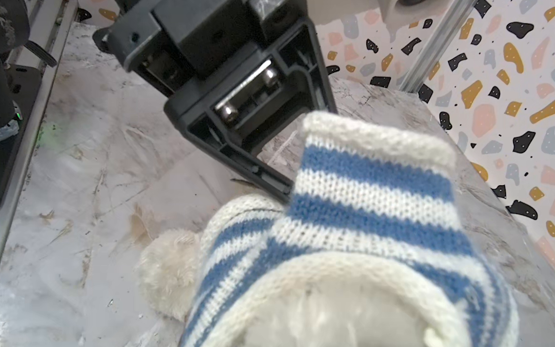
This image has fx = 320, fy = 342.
Prompt: Give the 3D distance separating the short cuffed sleeve at <375, 141> and the spot at pixel <299, 208>.
(A) 0.03 metres
(B) 0.05 metres
Response: A

Prompt: Give the 3D distance separating the spot at pixel <413, 192> and the spot at pixel <541, 276>.
(A) 0.32 metres
(B) 0.11 metres
(C) 0.19 metres
(D) 0.54 metres
Response: D

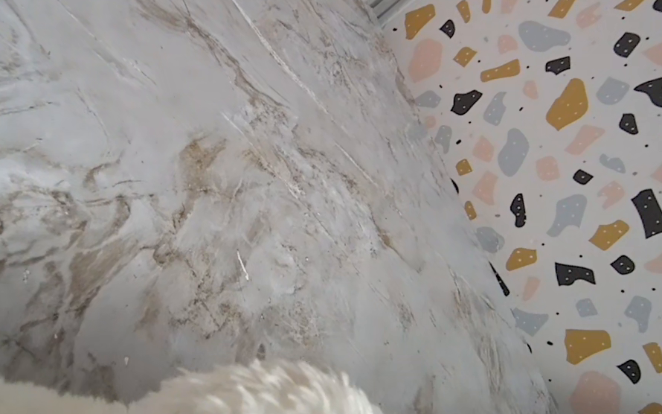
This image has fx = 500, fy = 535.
Prompt: Give the 3D distance separating the spot at pixel <548, 282> and the spot at pixel <164, 291>.
(A) 1.17 metres
(B) 0.64 metres
Response: B

Prompt: Give the 3D distance separating the spot at pixel <471, 118> and the spot at pixel <127, 196>.
(A) 1.35 metres
(B) 0.66 metres
Response: B

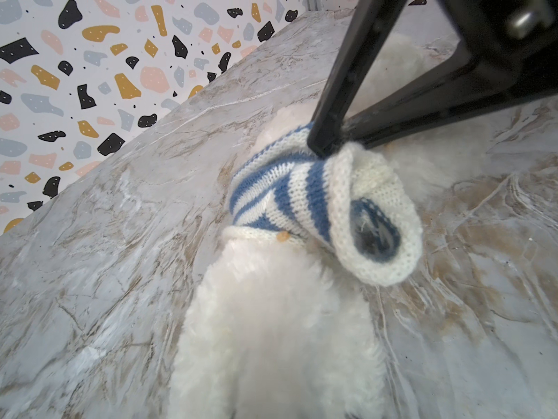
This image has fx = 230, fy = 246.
Prompt: Give the 3D distance separating the blue-and-white striped shirt at <304, 189> and the spot at pixel <9, 329>.
(A) 0.45 metres
(B) 0.22 metres
(C) 0.31 metres
(D) 0.15 metres
Response: A

Prompt: Give the 3D distance separating the spot at pixel <252, 52> and the spot at pixel <503, 94>.
(A) 0.67 metres
(B) 0.31 metres
(C) 1.46 metres
Response: A

